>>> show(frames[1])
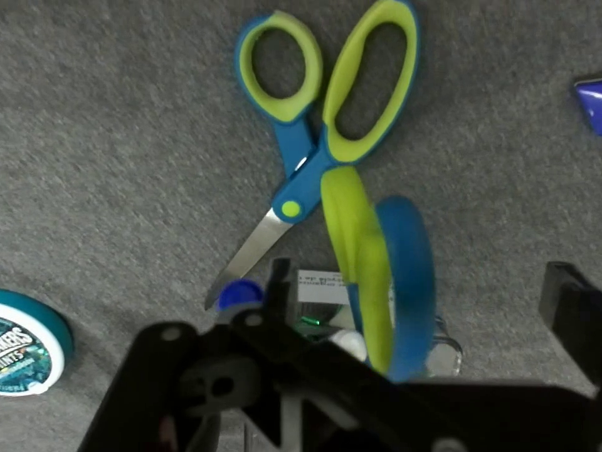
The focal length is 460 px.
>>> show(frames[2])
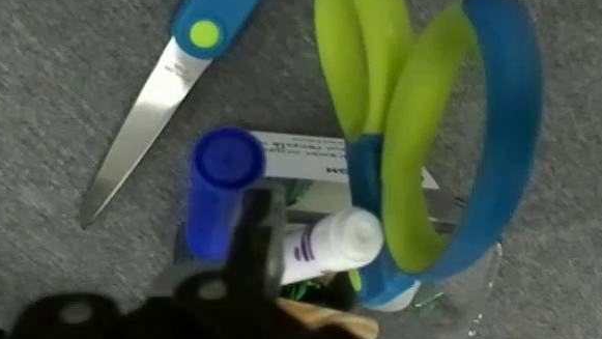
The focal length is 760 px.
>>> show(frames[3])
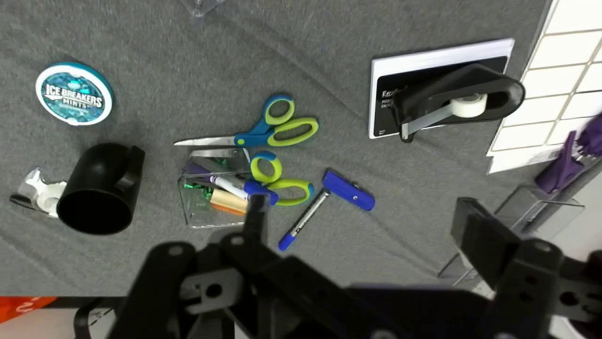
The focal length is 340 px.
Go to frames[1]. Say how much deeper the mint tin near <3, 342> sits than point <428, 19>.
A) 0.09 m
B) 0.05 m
A
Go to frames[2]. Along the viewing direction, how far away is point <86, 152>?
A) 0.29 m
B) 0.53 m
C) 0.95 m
A
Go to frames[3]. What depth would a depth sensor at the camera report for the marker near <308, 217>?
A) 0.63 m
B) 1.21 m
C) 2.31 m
A
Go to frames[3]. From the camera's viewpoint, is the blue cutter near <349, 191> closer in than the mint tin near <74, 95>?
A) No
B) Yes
A
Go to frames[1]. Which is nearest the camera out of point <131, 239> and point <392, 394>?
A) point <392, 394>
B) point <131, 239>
A
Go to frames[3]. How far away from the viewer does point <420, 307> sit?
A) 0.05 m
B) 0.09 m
B
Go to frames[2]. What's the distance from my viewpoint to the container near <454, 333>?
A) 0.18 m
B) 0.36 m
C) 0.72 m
B
